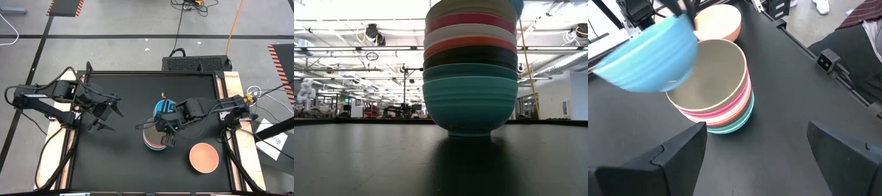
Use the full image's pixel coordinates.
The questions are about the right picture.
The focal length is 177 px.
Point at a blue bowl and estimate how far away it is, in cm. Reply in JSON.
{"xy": [648, 54], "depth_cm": 19.7}
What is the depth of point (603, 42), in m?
0.66
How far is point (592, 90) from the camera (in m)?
0.56
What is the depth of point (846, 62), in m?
0.73
